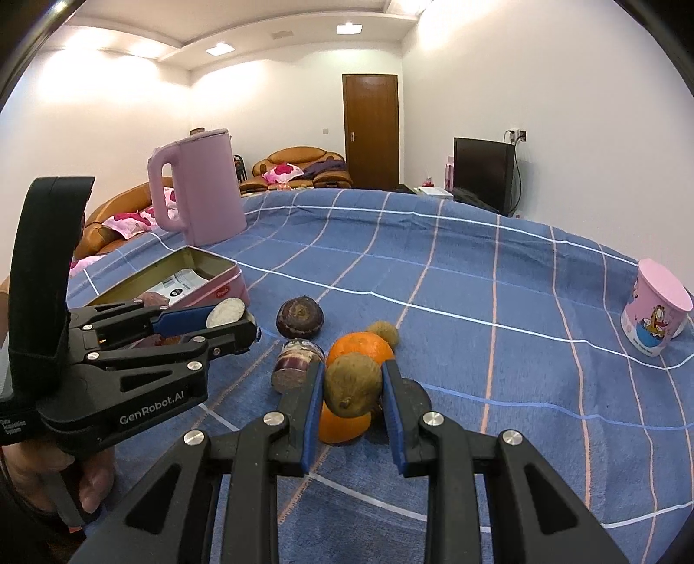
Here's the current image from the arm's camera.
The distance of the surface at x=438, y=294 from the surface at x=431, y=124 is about 3134 mm.
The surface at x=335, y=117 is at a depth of 3480 mm.
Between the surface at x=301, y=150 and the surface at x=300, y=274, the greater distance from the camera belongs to the surface at x=301, y=150.
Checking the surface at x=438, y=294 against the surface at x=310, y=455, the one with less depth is the surface at x=310, y=455.
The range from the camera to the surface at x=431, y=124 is 2514 mm.
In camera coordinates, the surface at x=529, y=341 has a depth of 205 mm.
